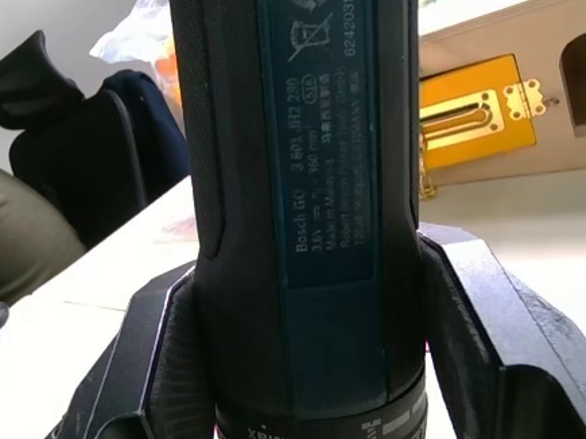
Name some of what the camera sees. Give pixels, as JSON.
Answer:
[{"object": "black chair", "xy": [74, 128]}]

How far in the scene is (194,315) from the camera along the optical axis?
0.268 ft

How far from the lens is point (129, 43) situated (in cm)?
55.3

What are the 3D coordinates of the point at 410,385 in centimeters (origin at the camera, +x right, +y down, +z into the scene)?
(1.8, 2.6, 8.2)

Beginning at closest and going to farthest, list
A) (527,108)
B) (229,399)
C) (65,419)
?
(65,419) < (229,399) < (527,108)

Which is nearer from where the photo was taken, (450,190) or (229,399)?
(229,399)

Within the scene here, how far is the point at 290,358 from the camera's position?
0.075m

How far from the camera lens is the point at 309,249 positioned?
2.76 inches

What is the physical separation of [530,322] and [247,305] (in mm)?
36

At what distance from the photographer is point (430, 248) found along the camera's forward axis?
79 mm

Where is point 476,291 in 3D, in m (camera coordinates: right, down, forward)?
(0.023, 0.009, 0.067)

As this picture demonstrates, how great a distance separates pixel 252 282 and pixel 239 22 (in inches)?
1.31

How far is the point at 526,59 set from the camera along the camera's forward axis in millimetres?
280

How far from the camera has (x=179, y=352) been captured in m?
0.072

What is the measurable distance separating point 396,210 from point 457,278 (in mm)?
12

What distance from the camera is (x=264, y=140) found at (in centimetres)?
6.6

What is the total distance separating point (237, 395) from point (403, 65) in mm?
53
